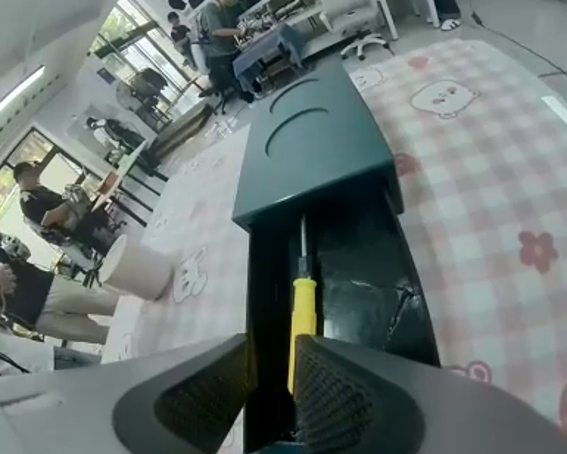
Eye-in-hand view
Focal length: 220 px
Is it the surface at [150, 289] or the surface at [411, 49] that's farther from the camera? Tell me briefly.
Probably the surface at [411, 49].
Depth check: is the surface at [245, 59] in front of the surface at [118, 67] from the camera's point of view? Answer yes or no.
yes
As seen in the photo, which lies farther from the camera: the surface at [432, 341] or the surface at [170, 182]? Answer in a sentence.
The surface at [170, 182] is deeper.
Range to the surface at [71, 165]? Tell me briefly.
Roughly 371 cm from the viewpoint.
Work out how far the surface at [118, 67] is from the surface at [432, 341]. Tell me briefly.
Close to 700 cm.
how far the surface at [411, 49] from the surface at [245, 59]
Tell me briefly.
~166 cm
